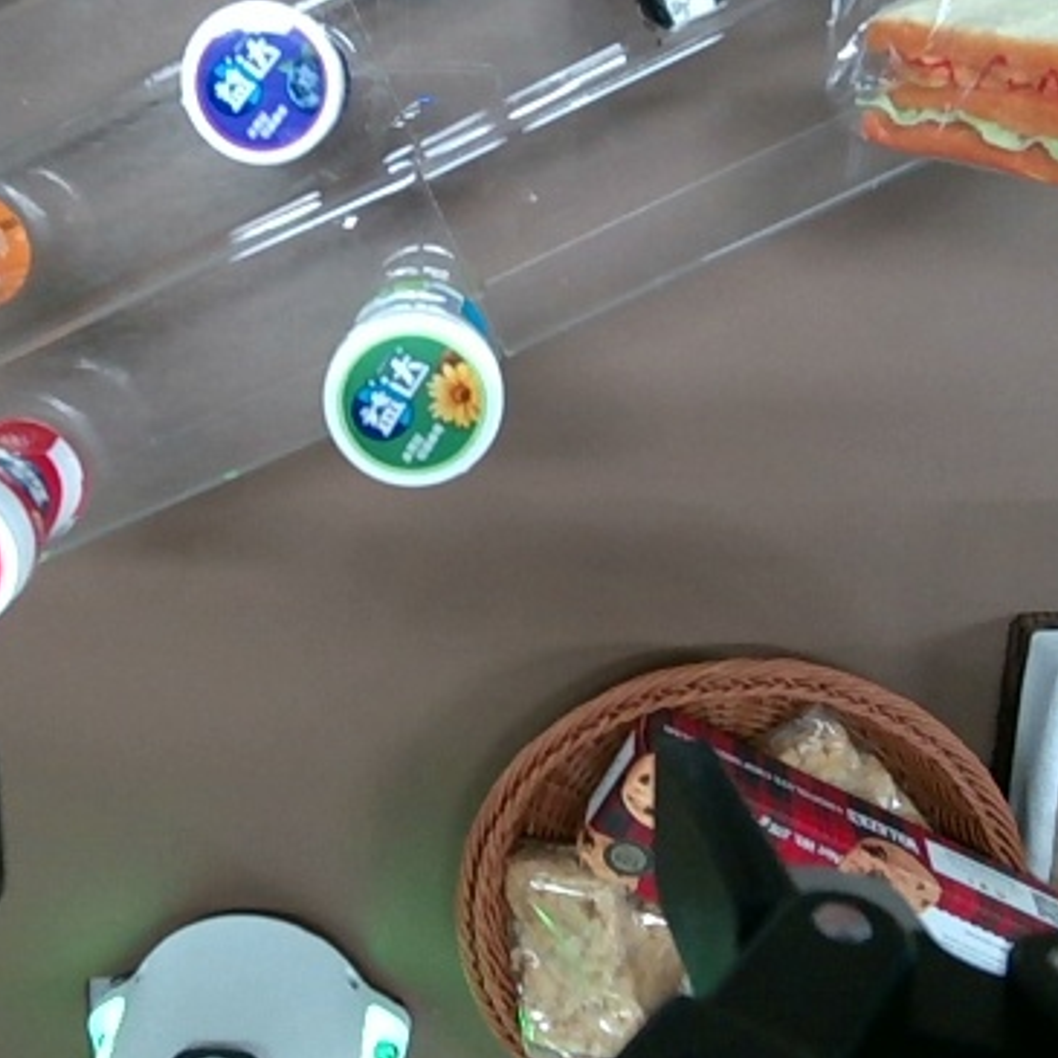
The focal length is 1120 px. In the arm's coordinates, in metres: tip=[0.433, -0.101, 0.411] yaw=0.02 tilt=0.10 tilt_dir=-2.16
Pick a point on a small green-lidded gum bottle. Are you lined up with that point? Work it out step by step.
Small green-lidded gum bottle: at (418, 395)
Spot straight below the gripper: (413, 413)
Gap right in the picture ≈ 0.002 m
Gap up in the picture ≈ 0.005 m
Picture right, in the arm's axes = (cos(yaw), sin(yaw)) = (cos(0.02), sin(0.02)) = (1.000, 0.020)
Picture up, in the arm's axes = (-sin(yaw), cos(yaw)) = (-0.020, 1.000)
Move = gap right × picture right + gap up × picture up = 0.002 × (1.000, 0.020) + 0.005 × (-0.020, 1.000) = (0.002, 0.005) m
Goal = tip + move = (0.433, -0.101) + (0.002, 0.005) = (0.435, -0.096) m
Distance to move = √(0.002² + 0.005²) = 0.005 m
Lined up (within 0.02 m)? 0.005 < 0.02, so yes
